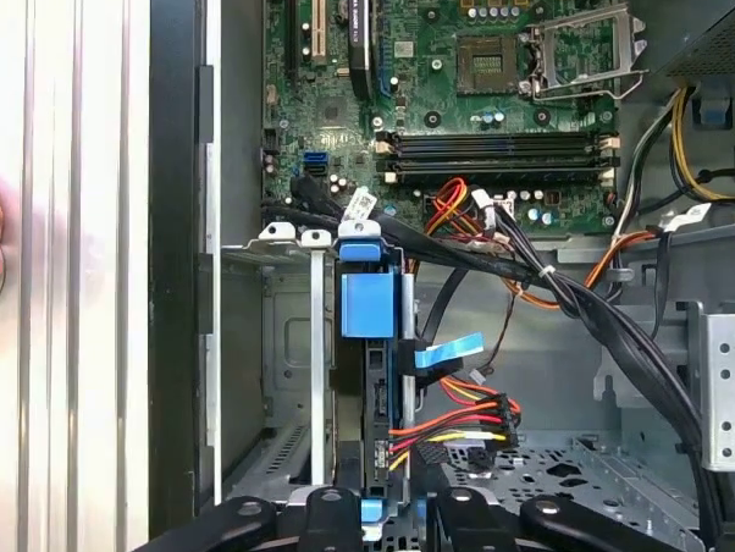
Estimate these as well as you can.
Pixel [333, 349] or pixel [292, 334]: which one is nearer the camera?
Pixel [333, 349].

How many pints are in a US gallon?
There are 8 pints in a US gallon.

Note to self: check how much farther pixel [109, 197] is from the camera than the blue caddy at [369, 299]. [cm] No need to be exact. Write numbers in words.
Seventeen centimetres.

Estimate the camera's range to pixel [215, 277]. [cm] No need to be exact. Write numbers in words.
Nineteen centimetres.

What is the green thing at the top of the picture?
It's a computer motherboard.

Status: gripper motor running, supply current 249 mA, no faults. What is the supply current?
249 mA

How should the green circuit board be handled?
Hold it by its edges and ground yourself first to avoid static damage.

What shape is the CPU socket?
Roughly square

